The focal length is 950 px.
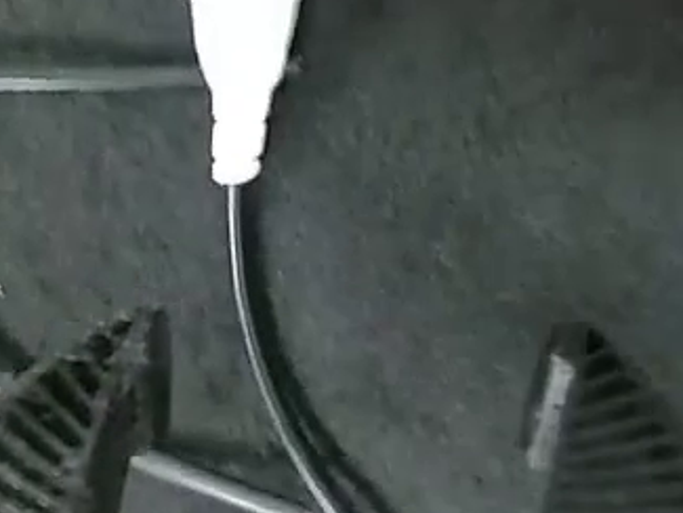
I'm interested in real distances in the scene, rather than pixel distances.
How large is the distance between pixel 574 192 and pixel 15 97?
0.104 m

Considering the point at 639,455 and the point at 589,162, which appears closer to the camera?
the point at 639,455

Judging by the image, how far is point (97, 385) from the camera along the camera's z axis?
11.3cm

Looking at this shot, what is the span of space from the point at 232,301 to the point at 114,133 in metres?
0.039

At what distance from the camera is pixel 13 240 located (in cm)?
18.5

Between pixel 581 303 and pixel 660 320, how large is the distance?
0.013 meters

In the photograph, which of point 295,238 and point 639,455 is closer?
point 639,455

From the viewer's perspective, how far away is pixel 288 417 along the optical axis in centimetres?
18.5

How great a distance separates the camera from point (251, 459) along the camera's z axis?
0.619 feet

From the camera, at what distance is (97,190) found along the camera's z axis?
179 millimetres

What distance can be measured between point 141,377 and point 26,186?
0.079 m

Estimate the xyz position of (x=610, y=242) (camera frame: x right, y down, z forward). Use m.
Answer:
(0.045, -0.002, 0.167)

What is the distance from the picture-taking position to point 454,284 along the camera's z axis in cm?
17.3

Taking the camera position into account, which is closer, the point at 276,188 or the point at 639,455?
the point at 639,455

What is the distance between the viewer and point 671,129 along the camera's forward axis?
0.528 ft

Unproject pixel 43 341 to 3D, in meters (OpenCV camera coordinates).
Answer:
(-0.060, 0.017, 0.190)

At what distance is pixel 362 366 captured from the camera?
0.590ft

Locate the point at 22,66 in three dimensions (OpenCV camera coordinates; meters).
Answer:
(-0.061, -0.036, 0.175)

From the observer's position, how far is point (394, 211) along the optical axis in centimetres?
17.1

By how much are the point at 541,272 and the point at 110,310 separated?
81 millimetres

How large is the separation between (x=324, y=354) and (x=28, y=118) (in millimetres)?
72
